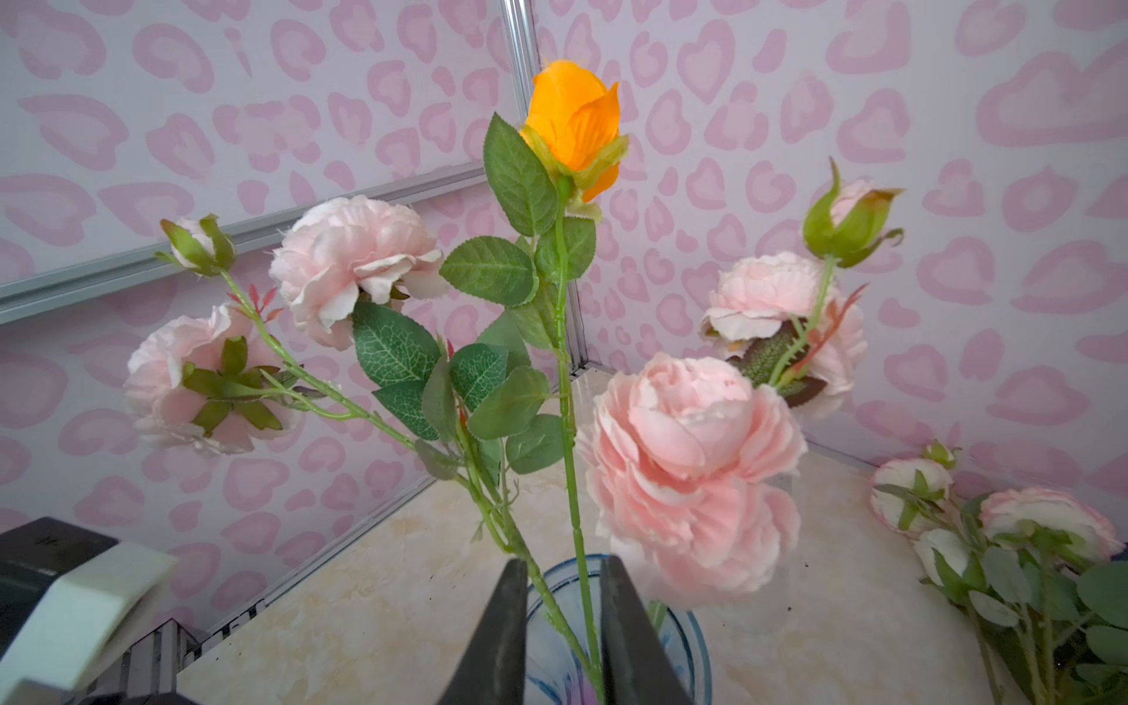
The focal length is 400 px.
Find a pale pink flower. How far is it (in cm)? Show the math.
Pixel: (358, 243)
Endpoints: (321, 204), (378, 303)
Size in pixels = √((378 - 321)² + (303 - 204)²) = 114 px
Real size ≈ 4.7 cm
Distance = focal length · real size / size in pixels = 400 · 4.7 / 114 = 16.5 cm
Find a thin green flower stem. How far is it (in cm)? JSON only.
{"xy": [295, 368], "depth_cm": 21.3}
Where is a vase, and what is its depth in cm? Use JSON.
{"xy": [550, 650], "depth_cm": 20.8}
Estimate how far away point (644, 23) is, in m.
0.50
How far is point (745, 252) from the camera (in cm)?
53.0
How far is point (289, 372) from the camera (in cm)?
22.8
